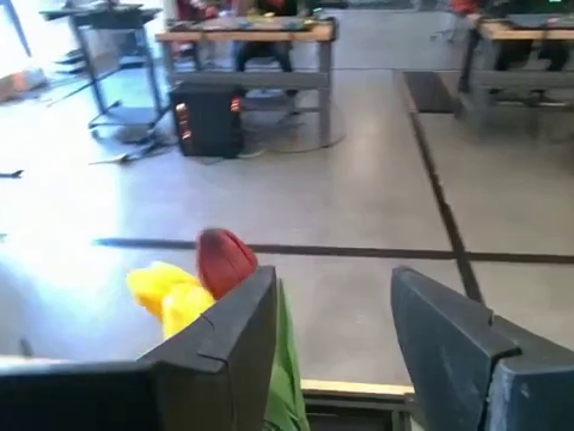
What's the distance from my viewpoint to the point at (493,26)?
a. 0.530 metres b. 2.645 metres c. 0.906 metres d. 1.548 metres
b. 2.645 metres
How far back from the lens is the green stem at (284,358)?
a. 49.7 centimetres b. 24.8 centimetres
b. 24.8 centimetres
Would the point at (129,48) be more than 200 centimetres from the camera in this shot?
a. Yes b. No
a. Yes
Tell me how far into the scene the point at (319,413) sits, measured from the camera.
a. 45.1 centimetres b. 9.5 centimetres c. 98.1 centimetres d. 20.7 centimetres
a. 45.1 centimetres
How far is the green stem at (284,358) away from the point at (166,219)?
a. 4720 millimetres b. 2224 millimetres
b. 2224 millimetres
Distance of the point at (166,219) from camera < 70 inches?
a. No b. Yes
a. No
